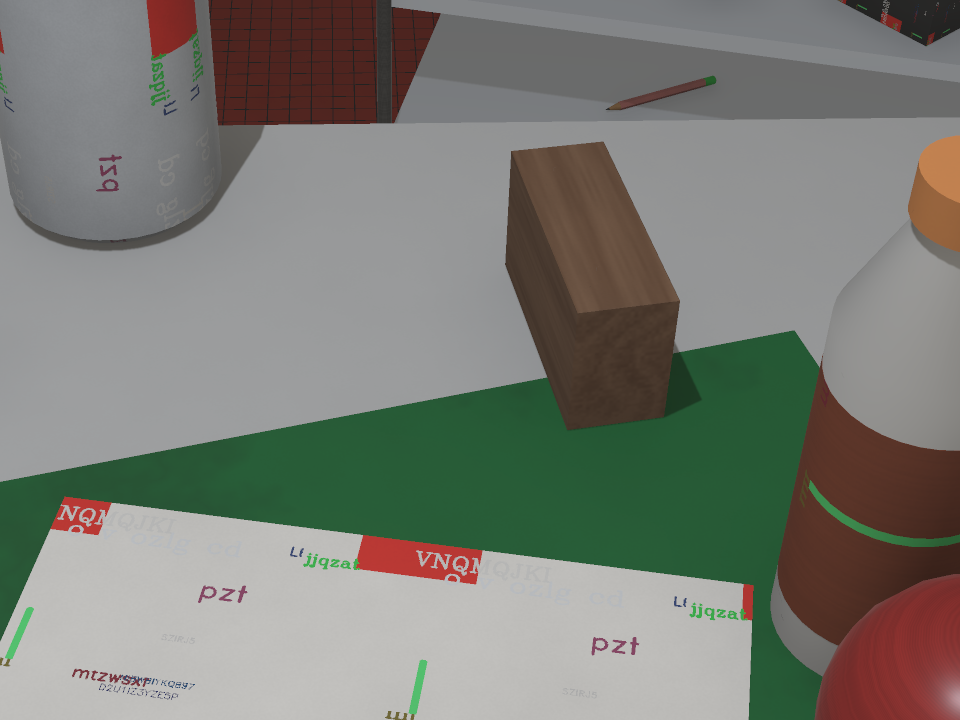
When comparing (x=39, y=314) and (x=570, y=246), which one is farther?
(x=39, y=314)

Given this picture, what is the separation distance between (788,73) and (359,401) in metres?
1.217

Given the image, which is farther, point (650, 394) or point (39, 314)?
point (39, 314)

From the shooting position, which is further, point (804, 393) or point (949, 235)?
point (804, 393)

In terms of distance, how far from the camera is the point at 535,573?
1.714ft

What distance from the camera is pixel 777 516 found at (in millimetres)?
543

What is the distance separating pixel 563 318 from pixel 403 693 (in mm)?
133

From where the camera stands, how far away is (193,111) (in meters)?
0.614

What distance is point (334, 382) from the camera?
0.584 meters

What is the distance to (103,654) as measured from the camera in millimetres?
495

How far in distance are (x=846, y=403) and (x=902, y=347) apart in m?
0.025

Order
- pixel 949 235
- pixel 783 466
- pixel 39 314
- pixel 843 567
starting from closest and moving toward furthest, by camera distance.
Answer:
pixel 949 235 → pixel 843 567 → pixel 783 466 → pixel 39 314

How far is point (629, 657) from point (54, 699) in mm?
160

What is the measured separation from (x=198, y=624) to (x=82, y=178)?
18.3cm

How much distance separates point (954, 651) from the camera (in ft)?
1.349

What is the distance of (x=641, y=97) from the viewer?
1.656m

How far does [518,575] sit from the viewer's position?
522 millimetres

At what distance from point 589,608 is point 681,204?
20.4 cm

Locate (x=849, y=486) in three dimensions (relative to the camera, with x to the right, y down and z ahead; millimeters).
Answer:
(95, 32, 452)

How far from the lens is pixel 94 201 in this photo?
61.5cm

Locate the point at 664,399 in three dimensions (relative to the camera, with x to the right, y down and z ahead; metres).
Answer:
(0.059, 0.013, 0.569)

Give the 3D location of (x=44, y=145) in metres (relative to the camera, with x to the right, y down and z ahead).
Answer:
(-0.149, -0.073, 0.603)

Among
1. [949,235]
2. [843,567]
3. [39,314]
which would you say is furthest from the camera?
[39,314]
